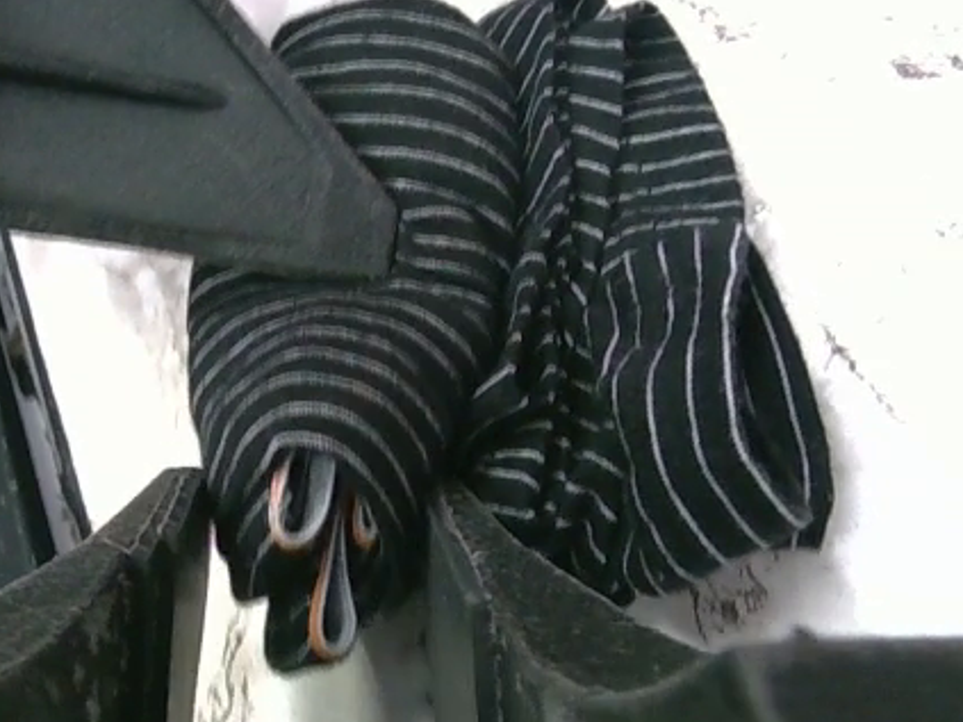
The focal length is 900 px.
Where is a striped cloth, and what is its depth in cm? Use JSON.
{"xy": [574, 347], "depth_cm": 13.9}
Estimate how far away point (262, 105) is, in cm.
13.4
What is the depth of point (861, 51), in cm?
13.7
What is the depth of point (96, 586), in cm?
9.2
